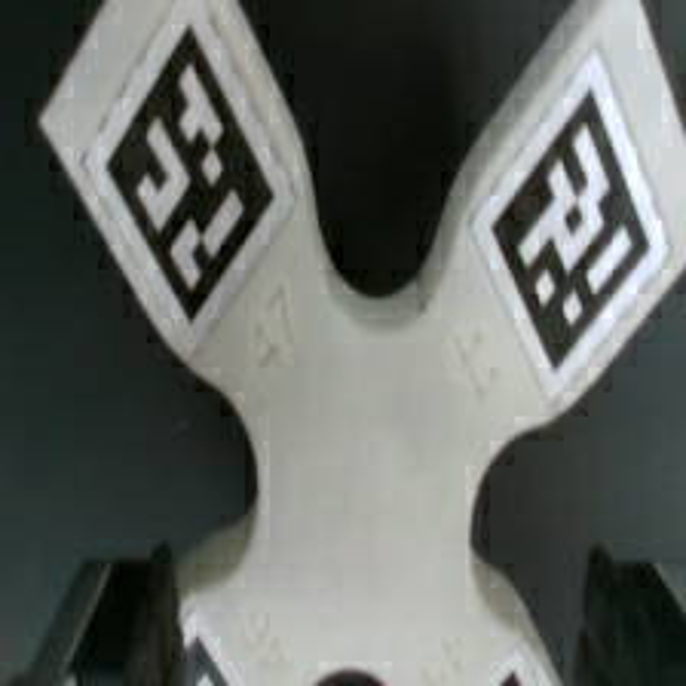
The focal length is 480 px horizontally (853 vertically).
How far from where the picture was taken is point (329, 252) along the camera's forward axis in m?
0.12

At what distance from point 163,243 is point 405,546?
0.177ft

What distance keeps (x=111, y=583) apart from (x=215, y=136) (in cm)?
4.2

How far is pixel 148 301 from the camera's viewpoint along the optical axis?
81 mm

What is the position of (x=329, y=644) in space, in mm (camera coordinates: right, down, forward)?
(-4, 35, 97)

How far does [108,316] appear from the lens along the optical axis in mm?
124

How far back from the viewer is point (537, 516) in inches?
5.39

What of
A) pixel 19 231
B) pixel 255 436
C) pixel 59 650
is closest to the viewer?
pixel 59 650

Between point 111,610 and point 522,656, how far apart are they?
3.01 inches

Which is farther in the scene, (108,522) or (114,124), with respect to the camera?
(108,522)

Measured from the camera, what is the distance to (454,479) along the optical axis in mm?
92

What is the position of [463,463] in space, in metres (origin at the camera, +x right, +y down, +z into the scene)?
(0.022, 0.013, 0.091)

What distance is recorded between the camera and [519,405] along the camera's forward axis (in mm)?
90

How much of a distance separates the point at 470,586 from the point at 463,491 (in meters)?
0.01

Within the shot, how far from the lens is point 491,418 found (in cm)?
9.0

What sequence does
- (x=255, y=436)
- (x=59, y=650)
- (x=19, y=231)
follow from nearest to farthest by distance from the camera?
(x=59, y=650)
(x=255, y=436)
(x=19, y=231)

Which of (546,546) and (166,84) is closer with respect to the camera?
(166,84)

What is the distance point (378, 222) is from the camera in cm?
12.1

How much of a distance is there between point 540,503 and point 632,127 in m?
0.07

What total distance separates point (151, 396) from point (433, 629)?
0.08m

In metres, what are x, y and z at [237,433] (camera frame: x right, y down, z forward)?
(-0.030, 0.015, 0.131)

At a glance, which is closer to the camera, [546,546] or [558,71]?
[558,71]

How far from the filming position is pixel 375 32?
113 mm
